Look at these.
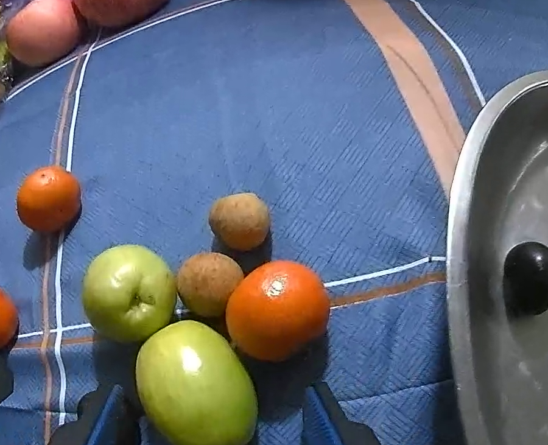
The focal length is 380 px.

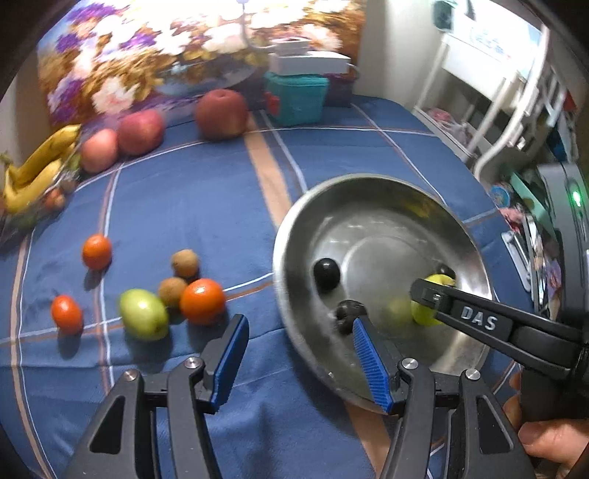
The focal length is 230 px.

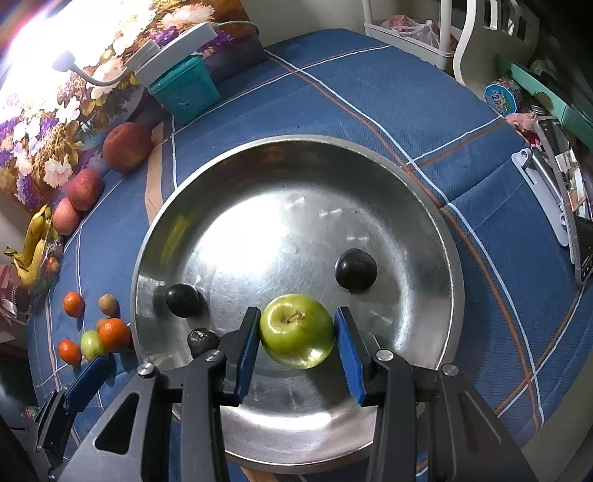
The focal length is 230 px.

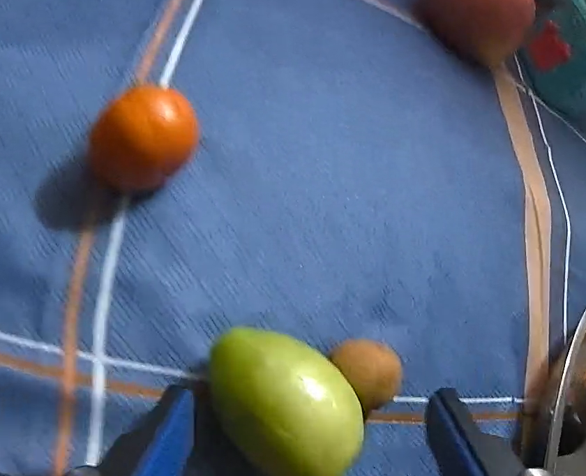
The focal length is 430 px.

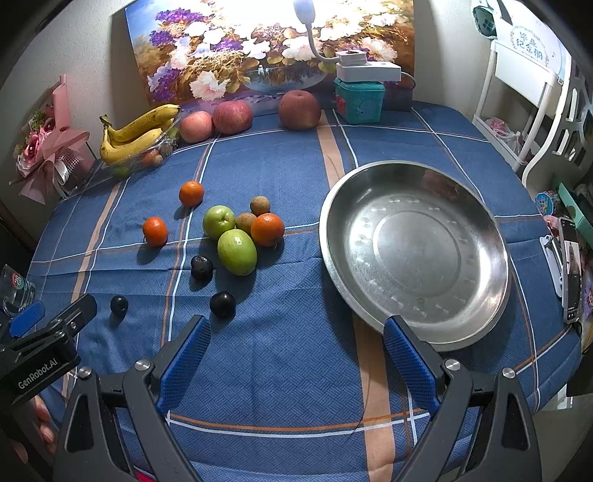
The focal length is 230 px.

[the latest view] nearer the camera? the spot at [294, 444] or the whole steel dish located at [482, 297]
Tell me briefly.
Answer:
Going with the spot at [294, 444].
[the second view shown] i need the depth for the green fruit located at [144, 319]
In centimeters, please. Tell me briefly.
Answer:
Approximately 13.2 centimetres.
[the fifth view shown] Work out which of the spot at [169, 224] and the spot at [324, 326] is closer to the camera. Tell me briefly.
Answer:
The spot at [324, 326] is in front.
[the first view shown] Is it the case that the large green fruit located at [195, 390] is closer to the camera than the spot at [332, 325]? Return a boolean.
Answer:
True
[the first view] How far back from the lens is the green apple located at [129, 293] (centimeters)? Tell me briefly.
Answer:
That's 12.0 centimetres.
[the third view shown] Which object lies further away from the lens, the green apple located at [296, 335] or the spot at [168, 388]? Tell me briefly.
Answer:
Farther: the green apple located at [296, 335]
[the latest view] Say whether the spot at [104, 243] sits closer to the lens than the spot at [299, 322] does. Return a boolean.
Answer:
False
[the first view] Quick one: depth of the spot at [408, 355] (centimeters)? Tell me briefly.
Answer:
I'd say 12.9 centimetres.
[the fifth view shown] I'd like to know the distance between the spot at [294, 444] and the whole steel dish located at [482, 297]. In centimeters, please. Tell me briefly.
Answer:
Close to 24.6 centimetres.
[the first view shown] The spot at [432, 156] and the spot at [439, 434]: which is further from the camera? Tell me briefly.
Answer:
The spot at [432, 156].
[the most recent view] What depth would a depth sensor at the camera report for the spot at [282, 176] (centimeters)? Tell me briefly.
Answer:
30.8 centimetres.
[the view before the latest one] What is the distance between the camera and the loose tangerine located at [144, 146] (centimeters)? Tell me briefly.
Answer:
It's about 12.1 centimetres away.
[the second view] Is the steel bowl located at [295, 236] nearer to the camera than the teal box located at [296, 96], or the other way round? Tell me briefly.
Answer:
The nearer one is the steel bowl.
